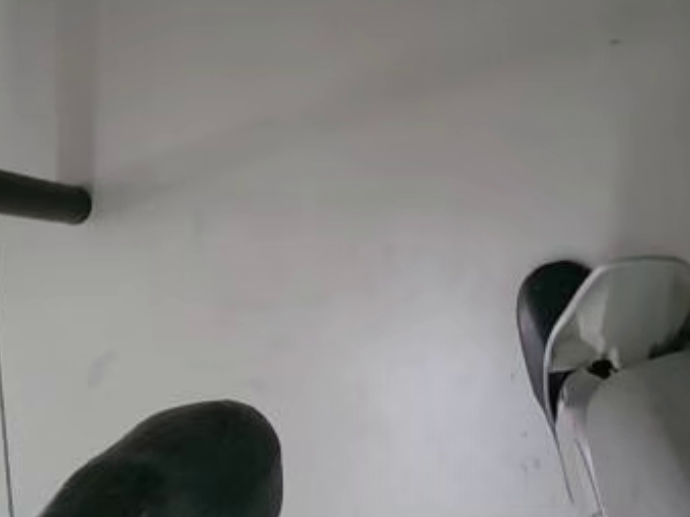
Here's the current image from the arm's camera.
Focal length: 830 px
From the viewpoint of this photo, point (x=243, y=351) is 0.640 metres away.
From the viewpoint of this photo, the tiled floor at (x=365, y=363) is 0.619 metres away.
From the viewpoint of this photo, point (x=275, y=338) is 0.634 metres away.
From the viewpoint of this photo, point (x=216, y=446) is 0.089 metres away.
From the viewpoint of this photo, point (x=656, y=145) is 0.559 metres away.
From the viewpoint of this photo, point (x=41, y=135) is 0.669 metres away.
